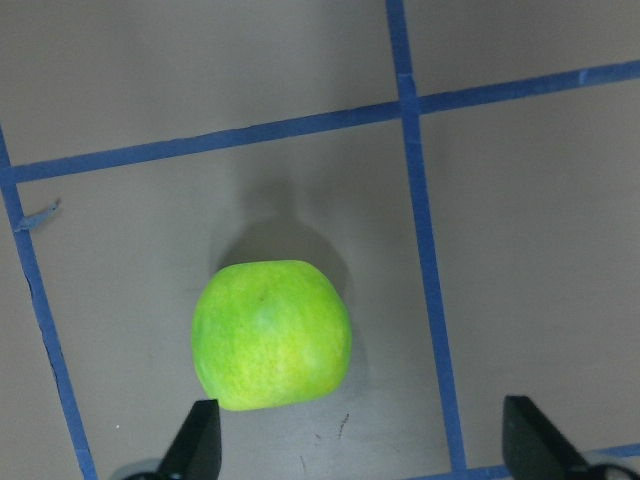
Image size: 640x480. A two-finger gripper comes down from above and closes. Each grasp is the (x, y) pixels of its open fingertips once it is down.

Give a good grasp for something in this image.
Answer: [[186, 334], [356, 318]]

